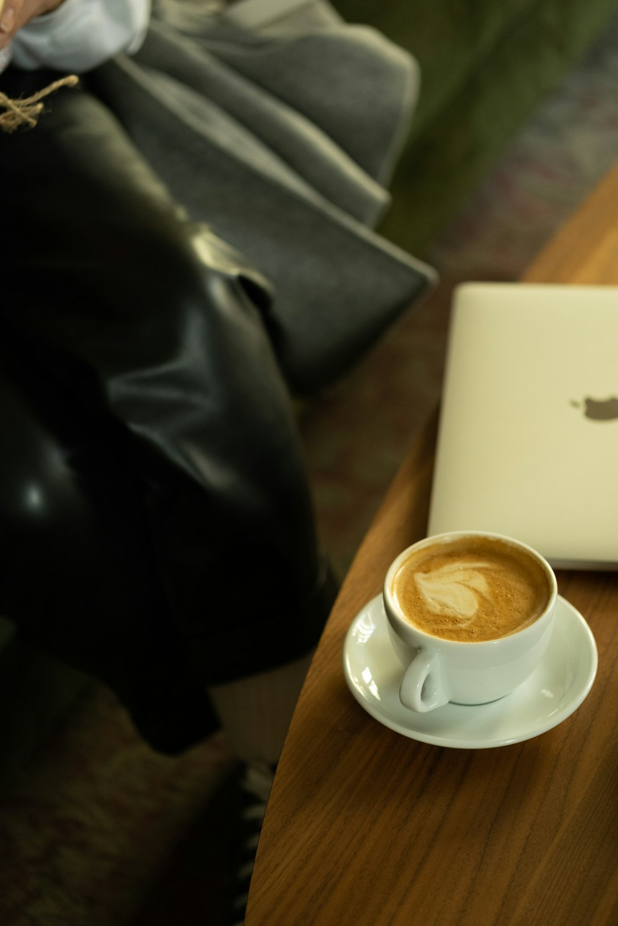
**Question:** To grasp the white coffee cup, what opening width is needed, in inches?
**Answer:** About 4.0 in.

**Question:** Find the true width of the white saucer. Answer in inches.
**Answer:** About 5.7 in.

